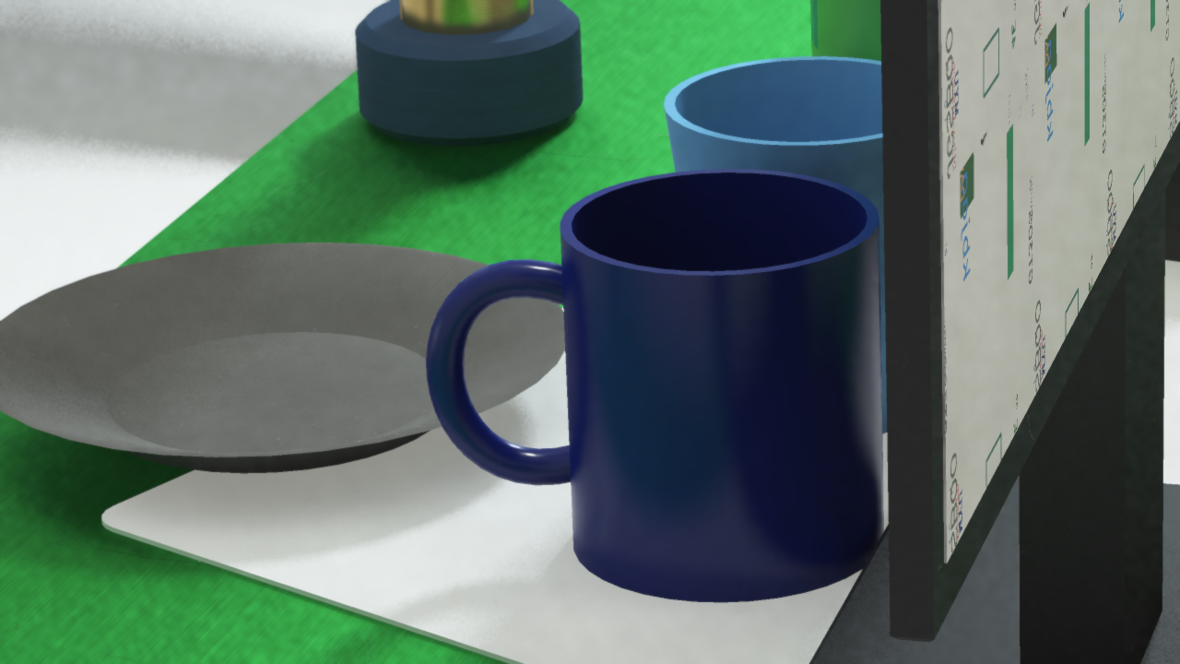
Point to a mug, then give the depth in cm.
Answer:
(702, 382), 116.0 cm

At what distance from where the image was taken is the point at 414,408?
130.4 cm

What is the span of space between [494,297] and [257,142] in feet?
8.693

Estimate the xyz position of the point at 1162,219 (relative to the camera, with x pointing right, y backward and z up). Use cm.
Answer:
(13.7, -110.2, 2.7)

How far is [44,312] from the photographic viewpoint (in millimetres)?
1351

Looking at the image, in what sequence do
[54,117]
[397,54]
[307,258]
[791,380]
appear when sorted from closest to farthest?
[791,380]
[307,258]
[397,54]
[54,117]

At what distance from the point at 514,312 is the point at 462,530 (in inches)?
4.92

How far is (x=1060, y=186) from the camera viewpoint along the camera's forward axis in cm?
90.9

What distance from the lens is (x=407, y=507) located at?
124.7 cm

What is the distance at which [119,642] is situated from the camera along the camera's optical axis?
1175mm

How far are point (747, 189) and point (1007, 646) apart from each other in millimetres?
162

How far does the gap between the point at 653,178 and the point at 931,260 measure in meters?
0.429

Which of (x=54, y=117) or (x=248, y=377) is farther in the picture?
(x=54, y=117)

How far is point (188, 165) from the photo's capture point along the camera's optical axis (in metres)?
3.778

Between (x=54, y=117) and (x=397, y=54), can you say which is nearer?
(x=397, y=54)

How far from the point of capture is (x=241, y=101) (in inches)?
154.84

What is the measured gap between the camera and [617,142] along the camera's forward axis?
5.043ft

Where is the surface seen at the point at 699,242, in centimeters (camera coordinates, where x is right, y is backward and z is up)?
(2.9, -123.0, 2.4)
